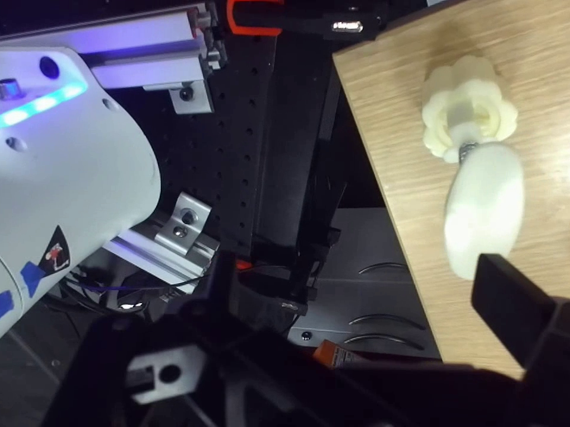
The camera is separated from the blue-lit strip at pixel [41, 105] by 28.7 centimeters.
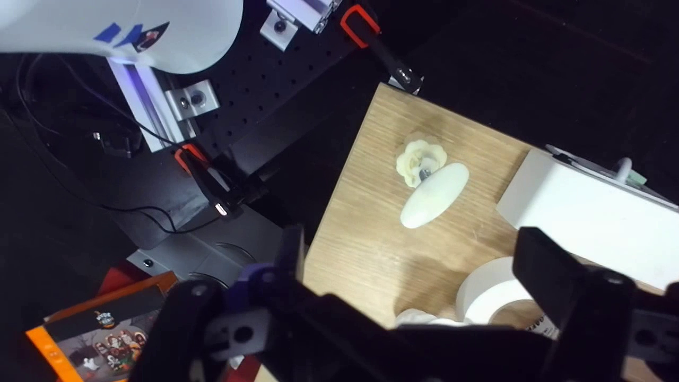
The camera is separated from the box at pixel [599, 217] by 38.9 centimeters.
